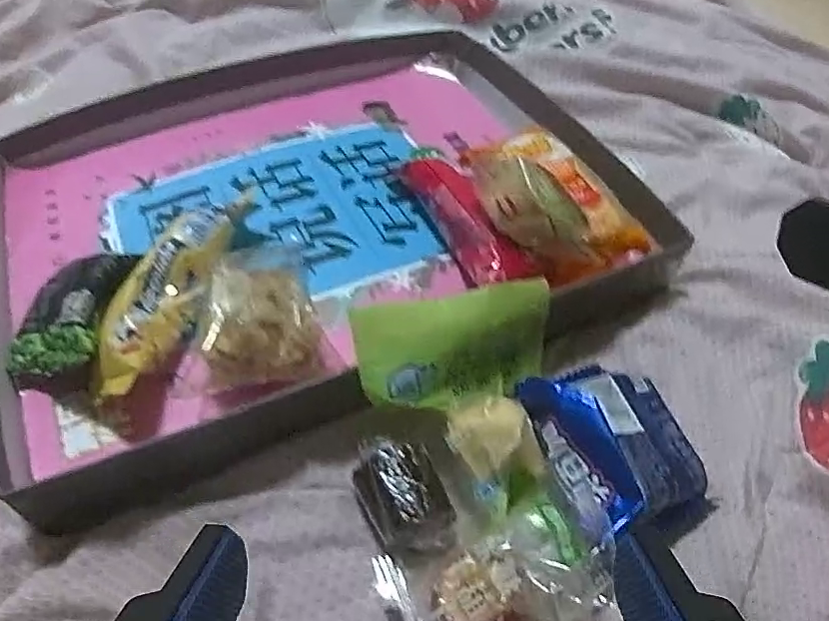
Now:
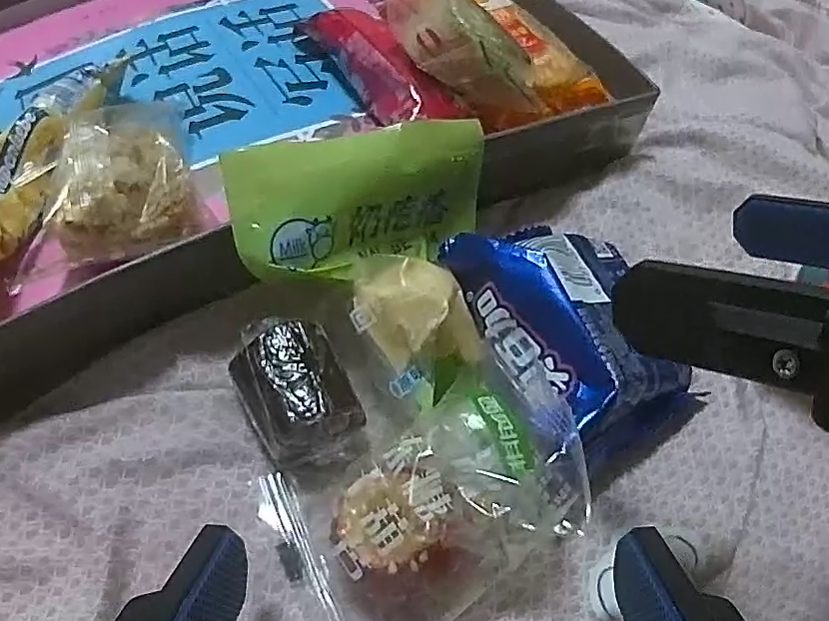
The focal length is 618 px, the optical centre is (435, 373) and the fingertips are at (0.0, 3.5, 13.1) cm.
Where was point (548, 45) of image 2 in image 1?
[602, 198]
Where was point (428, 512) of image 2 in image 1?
[505, 587]
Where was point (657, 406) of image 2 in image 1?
[677, 511]
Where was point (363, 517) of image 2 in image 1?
[458, 590]
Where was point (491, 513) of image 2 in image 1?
[549, 589]
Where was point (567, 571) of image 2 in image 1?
out of view
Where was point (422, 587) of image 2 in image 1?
out of view
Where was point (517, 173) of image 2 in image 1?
[574, 309]
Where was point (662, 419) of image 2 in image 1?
[681, 521]
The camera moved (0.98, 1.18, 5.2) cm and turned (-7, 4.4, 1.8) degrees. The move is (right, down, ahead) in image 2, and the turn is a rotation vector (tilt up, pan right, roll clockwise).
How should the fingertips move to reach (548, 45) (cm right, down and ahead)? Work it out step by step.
Match in image 1: (602, 198)
Lens distortion: too large to triangulate
Depth ~ 21.8 cm
Right of the camera ~ 4.5 cm
Down from the camera ~ -13.1 cm
Offset = (right, down, depth) - fingertips = (4.5, -13.1, 21.8) - (0.0, 3.5, 13.1) = (4.5, -16.6, 8.7) cm
Between the fingers? no
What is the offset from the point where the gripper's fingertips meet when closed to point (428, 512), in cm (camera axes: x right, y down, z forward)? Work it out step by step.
Match in image 1: (505, 587)
Lens distortion: too large to triangulate
Depth ~ 12.1 cm
Right of the camera = (x - centre x) * depth / focal length = (428 - 435) * 12.1 / 618 = -0.1 cm
Down from the camera = (y - centre y) * depth / focal length = (512 - 373) * 12.1 / 618 = 2.7 cm
Offset = (right, down, depth) - fingertips = (-0.1, 2.7, 12.1) - (0.0, 3.5, 13.1) = (-0.1, -0.8, -1.0) cm
Between the fingers? yes
